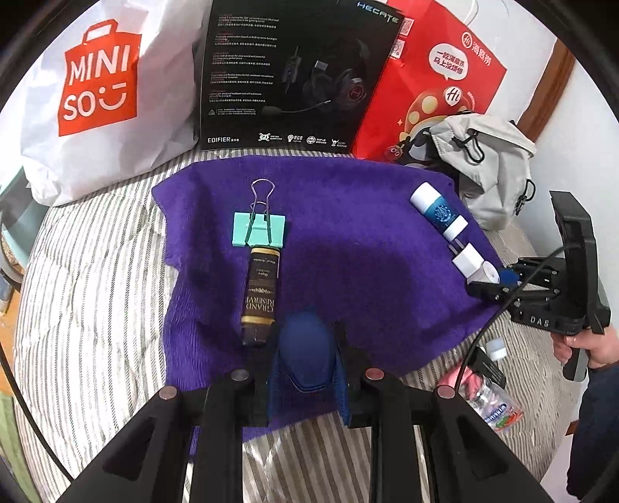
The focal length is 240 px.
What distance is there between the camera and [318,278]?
19.0 cm

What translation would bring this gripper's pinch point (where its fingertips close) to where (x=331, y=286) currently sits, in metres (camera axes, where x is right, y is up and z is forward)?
(0.021, 0.020, 0.058)

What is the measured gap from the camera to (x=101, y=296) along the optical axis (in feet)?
0.46

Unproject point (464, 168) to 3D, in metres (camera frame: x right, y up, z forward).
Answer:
(0.218, 0.137, 0.252)

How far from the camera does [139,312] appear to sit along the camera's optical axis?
0.477 ft

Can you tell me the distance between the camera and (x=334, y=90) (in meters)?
0.23

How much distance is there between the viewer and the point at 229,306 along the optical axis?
159mm

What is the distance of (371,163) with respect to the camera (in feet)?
0.82

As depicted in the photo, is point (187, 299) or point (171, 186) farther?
point (171, 186)

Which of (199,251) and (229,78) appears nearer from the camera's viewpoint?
(199,251)

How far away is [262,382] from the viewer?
0.253 feet

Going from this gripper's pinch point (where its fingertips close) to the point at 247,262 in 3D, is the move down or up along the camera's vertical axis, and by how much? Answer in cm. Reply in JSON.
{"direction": "up", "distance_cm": 3.9}

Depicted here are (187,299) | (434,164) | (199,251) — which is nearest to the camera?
(187,299)

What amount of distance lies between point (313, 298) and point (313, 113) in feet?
0.75

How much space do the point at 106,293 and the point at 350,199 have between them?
0.842 ft

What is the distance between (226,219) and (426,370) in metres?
0.22

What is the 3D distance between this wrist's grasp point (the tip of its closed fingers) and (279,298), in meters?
0.05

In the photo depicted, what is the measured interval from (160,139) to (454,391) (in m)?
0.30

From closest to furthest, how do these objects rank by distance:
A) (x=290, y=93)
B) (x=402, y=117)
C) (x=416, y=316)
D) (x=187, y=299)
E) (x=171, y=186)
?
1. (x=187, y=299)
2. (x=171, y=186)
3. (x=416, y=316)
4. (x=290, y=93)
5. (x=402, y=117)

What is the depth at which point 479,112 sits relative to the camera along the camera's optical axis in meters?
0.25

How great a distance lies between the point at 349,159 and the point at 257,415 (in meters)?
0.25

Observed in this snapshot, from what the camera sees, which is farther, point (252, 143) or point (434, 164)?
point (434, 164)

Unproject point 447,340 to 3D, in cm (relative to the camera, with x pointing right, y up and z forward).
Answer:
(13.0, -6.7, 18.5)

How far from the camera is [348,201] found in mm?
248

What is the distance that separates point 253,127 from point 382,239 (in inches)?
7.95

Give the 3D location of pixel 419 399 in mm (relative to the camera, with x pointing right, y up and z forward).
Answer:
(41, -47, 68)

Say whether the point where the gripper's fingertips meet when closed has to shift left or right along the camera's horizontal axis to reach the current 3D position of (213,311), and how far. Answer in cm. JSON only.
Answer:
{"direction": "left", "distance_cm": 5.7}
